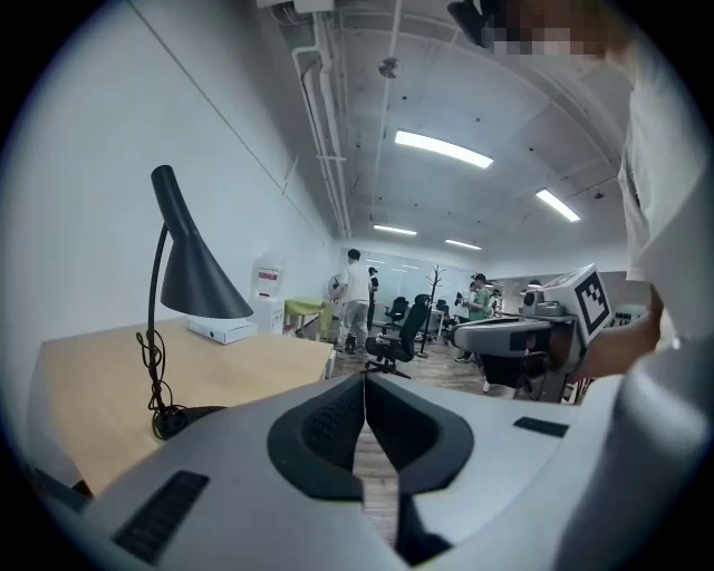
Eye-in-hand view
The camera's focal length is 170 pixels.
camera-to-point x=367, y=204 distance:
15.3 ft
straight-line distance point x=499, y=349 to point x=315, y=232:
12.1 ft
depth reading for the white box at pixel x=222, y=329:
2.1 ft
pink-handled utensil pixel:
no pink-handled utensil visible
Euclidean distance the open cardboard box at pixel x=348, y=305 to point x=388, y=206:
no open cardboard box visible
